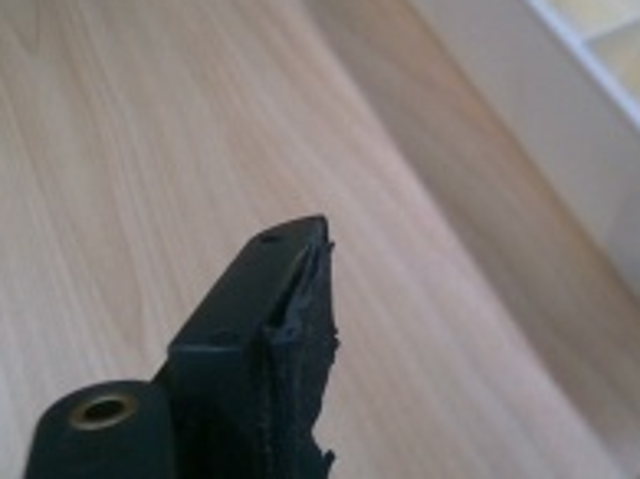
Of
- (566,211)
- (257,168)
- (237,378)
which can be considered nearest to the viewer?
(237,378)

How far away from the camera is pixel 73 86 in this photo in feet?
0.99

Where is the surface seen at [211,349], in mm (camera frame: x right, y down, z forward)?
(-10, 10, 71)

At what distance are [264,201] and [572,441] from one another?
13.5 centimetres

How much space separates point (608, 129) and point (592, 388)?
0.08 m

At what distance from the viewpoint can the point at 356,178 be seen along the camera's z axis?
0.879 feet

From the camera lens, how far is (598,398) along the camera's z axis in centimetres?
21.8

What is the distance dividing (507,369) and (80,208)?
16.0 centimetres

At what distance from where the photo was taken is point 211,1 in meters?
0.32

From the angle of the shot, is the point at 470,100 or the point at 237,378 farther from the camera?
the point at 470,100

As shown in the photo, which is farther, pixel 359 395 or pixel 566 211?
pixel 566 211

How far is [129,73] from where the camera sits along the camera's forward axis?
30.4cm

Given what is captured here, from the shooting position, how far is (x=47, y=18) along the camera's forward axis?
32.3 cm

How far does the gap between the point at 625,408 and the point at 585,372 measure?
0.054 feet

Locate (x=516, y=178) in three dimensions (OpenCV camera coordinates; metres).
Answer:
(0.074, -0.023, 0.261)

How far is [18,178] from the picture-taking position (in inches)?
11.12

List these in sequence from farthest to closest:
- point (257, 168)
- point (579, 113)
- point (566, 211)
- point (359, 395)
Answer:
point (257, 168), point (566, 211), point (359, 395), point (579, 113)

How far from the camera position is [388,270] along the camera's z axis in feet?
0.81

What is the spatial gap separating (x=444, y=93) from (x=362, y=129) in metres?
0.04

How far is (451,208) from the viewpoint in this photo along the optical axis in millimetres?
258

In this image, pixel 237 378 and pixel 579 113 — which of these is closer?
pixel 237 378

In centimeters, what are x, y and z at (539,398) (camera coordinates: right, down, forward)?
(7.0, 5.1, 22.0)

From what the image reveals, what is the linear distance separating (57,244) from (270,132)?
8.3 centimetres
